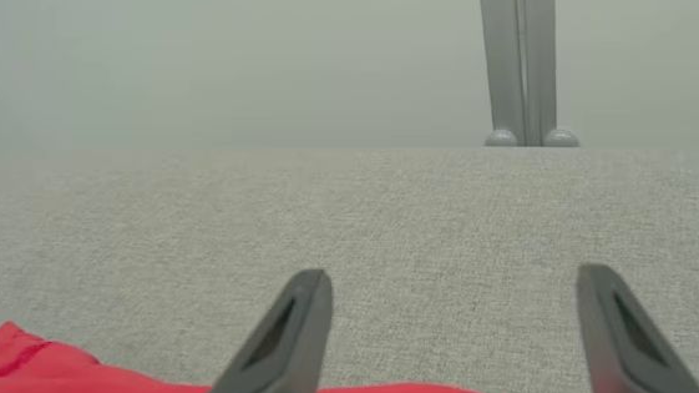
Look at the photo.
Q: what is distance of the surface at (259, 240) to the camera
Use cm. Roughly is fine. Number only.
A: 35
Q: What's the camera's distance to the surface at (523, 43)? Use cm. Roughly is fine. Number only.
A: 65
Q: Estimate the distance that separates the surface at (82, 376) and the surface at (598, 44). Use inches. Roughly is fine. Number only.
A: 22
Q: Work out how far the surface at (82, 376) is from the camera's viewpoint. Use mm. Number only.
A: 242
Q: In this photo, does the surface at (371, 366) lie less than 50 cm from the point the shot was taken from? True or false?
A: True
